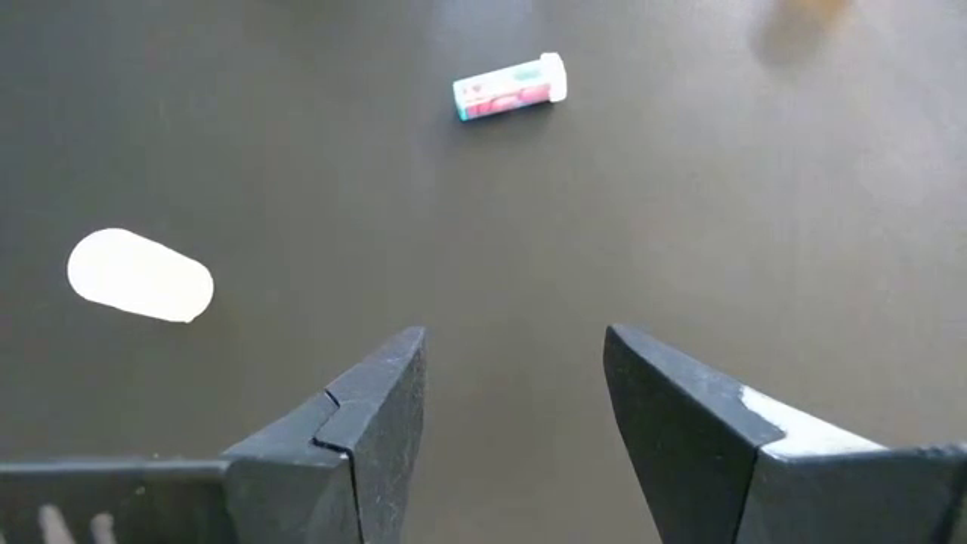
Give the along-axis distance from the fingertip plane to the white cap @ <552, 61>. (in mm) Return JSON. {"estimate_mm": 208}
The white cap @ <552, 61> sits on which side of the fingers, left or right? Return JSON. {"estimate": "right"}
Up or down, and how much, to bring the fingers in line with the white cap @ <552, 61> in the wrist camera picture, in mm? Return JSON. Count down as positive. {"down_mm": -69}
